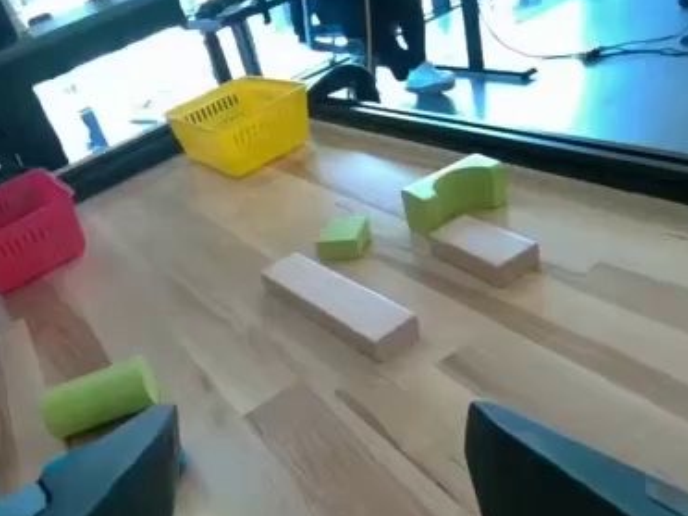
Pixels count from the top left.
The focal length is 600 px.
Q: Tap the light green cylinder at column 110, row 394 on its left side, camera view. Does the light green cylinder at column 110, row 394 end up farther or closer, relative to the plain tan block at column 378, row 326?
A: closer
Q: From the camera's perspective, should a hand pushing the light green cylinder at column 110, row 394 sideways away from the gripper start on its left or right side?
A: right
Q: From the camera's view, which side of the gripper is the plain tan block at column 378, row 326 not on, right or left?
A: left
